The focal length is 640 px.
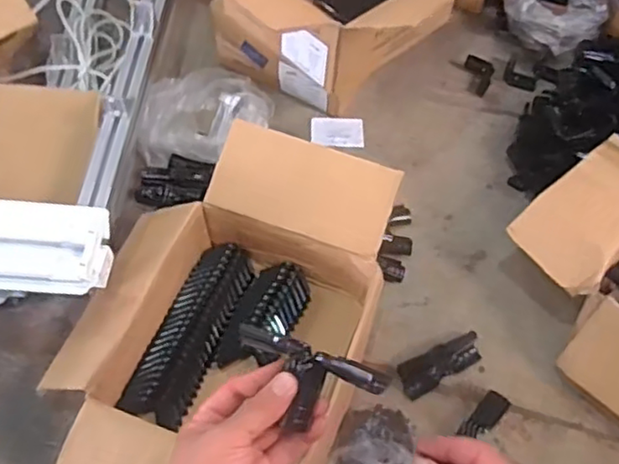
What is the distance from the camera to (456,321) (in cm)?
96.8

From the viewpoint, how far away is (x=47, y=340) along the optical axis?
97.3 centimetres

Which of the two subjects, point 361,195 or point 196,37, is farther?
point 196,37

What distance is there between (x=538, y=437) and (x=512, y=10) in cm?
83.7

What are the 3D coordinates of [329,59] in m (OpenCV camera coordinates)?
(0.033, -0.266, 1.004)

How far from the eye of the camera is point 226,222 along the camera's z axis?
0.963 meters

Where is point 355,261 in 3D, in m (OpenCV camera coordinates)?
(0.069, 0.044, 0.943)

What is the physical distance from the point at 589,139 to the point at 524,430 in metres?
0.513

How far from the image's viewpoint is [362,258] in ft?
2.985

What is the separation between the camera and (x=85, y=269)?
0.813 m

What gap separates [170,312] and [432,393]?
403 mm

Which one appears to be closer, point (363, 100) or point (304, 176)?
point (304, 176)

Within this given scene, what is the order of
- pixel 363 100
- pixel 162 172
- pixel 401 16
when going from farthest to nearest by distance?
pixel 363 100
pixel 162 172
pixel 401 16

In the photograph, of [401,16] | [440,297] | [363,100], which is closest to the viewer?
[401,16]

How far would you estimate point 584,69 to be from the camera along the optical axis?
1169mm

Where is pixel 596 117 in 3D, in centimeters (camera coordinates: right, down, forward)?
(49.1, -19.6, 106.5)

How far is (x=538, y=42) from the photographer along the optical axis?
4.202ft

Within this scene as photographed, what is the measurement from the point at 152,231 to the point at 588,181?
64.8cm

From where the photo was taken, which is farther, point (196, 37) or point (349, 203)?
point (196, 37)

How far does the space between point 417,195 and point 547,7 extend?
481 millimetres

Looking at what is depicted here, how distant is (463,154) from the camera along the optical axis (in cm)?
113.5

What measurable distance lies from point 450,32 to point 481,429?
2.847 feet

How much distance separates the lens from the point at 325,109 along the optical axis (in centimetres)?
121.2
